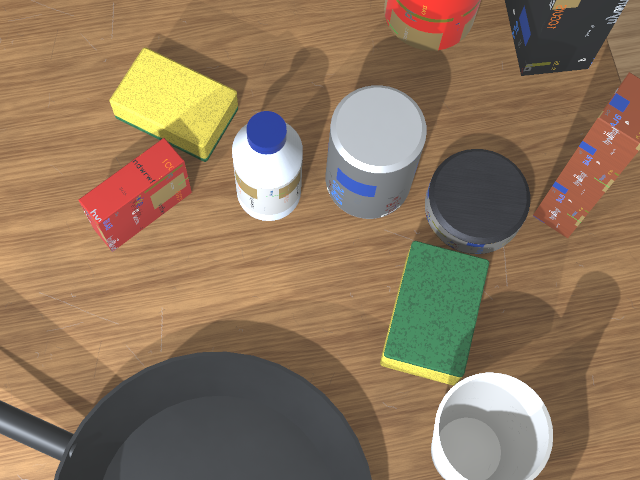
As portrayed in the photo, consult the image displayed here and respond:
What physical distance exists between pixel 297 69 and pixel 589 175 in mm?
289

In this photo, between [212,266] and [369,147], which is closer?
[369,147]

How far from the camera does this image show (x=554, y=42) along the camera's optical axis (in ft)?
2.87

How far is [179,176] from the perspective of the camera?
0.83 metres

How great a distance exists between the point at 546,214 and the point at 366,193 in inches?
6.35

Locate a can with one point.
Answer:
(477, 201)

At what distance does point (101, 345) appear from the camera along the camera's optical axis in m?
0.84

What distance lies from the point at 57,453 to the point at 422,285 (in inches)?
12.12

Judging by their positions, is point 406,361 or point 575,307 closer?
point 406,361

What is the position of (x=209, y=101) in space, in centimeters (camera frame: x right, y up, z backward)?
(-9.4, 11.7, -87.2)

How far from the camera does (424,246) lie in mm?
831

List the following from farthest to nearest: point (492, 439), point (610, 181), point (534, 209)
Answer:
point (534, 209) → point (492, 439) → point (610, 181)

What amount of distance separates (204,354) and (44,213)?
0.20 metres

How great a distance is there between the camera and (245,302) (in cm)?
85.2

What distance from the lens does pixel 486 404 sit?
786mm

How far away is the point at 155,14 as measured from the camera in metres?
0.94

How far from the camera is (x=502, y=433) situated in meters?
0.81

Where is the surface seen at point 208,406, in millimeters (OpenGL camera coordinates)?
(-89, -133, -820)
